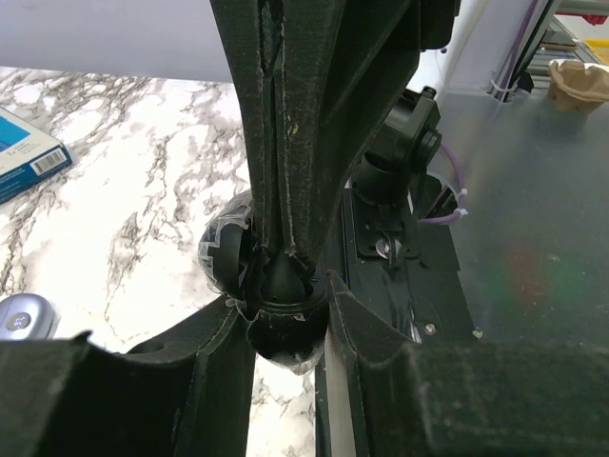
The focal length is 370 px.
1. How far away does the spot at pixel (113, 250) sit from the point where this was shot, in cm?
Estimated at 39.2 centimeters.
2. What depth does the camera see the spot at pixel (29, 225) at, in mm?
About 405 millimeters.
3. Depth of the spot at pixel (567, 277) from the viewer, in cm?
Somewhere near 41.5 centimeters.
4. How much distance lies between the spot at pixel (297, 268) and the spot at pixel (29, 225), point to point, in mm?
Around 427 millimeters.
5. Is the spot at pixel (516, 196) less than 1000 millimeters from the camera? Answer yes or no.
yes
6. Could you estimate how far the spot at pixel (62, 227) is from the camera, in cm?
Close to 40.6 centimeters.
